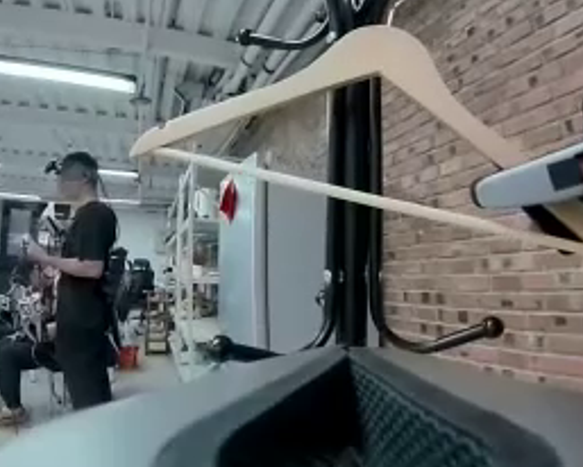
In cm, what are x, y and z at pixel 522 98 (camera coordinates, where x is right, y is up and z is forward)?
(70.8, 40.9, 85.1)

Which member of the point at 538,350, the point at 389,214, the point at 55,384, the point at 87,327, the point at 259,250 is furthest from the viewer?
the point at 55,384

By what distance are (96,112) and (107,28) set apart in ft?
6.099

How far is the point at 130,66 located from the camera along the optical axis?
3003 mm

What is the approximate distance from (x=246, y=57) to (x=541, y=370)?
2.469 meters

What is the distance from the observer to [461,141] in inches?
42.82

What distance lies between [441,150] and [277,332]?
0.908 m

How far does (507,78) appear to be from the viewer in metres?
0.896

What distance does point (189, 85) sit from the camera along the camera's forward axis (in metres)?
3.227

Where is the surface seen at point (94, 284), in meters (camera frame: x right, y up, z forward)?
(-1.080, -0.293, 1.802)

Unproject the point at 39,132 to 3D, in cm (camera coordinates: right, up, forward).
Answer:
(-333.8, 121.4, 395.5)

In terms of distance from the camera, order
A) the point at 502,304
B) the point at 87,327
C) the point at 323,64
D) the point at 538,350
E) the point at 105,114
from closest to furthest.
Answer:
the point at 323,64 → the point at 538,350 → the point at 502,304 → the point at 87,327 → the point at 105,114

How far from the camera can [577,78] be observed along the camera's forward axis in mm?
682

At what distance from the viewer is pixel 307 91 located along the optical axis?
0.260 metres

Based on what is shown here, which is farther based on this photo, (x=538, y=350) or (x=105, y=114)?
(x=105, y=114)

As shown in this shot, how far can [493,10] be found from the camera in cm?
91.4

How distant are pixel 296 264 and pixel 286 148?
62.91 inches

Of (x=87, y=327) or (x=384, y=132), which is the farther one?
(x=87, y=327)

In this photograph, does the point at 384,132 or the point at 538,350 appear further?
the point at 384,132

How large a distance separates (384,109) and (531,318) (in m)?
1.111

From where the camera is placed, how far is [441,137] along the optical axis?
3.867 feet

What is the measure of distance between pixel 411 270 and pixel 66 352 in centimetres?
184.3

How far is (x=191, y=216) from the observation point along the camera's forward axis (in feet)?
8.411
